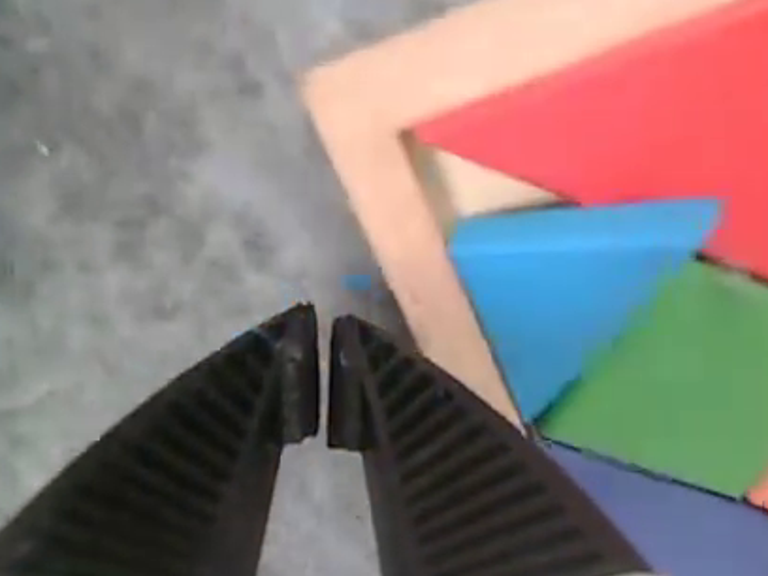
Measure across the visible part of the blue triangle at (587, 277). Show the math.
Actual size ~ 2.1 cm
Endpoints: (518, 211), (630, 317)
Size in pixels = sqrt((630 - 518)**2 + (317 - 211)**2) = 154 px
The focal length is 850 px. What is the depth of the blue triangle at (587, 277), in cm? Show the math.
Depth = focal length * actual size / size in pixels = 850 * 2.1 / 154 = 11.6 cm
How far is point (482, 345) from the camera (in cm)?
12.3
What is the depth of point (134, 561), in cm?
7.9
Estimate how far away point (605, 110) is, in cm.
10.7
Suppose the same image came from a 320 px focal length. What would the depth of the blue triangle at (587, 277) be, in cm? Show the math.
Depth = focal length * actual size / size in pixels = 320 * 2.1 / 154 = 4.4 cm
